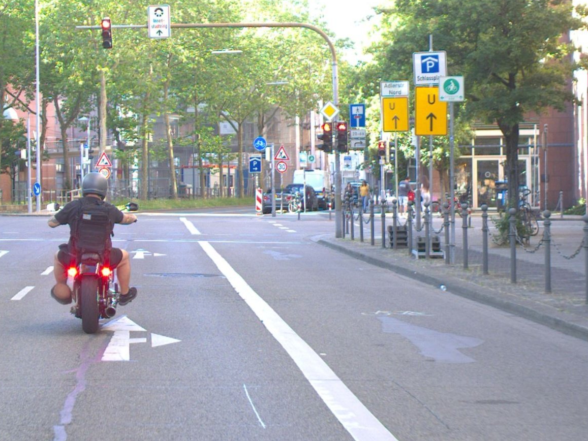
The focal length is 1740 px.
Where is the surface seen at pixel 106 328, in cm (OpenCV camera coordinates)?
(-181, 104, 1676)

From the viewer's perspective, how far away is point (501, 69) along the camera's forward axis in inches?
1419

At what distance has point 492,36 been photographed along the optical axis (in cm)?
3646

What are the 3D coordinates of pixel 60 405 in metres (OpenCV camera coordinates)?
(-1.66, 1.30, 12.31)

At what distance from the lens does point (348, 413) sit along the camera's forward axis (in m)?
11.9

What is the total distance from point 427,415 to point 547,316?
26.3 ft

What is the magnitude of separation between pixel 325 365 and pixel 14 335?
4.17 metres

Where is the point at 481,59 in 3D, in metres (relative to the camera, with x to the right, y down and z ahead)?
(3.91, -3.35, 36.56)

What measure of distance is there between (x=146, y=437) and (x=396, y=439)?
1.55m

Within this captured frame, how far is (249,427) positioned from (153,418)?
732 mm

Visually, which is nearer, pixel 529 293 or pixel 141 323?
pixel 141 323

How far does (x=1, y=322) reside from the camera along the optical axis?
19360 mm

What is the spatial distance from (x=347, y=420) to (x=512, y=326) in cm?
816

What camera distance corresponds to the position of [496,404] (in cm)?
1266

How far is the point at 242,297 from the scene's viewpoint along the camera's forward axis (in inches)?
968

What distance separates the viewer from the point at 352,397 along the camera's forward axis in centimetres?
1286

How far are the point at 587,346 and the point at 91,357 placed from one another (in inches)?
203

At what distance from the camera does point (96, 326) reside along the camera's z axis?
16629 millimetres

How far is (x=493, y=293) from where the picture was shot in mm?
23713
